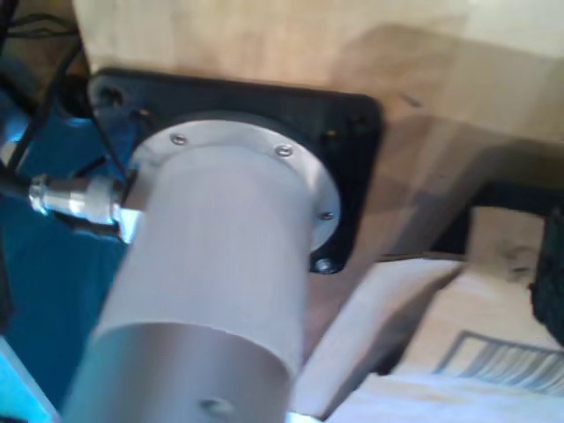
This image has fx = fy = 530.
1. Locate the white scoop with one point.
not in this picture
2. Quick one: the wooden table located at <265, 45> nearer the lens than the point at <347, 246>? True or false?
true
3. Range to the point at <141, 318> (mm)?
210
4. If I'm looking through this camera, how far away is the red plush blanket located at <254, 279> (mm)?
not in frame
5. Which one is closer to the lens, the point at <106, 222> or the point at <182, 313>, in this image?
point at <182, 313>
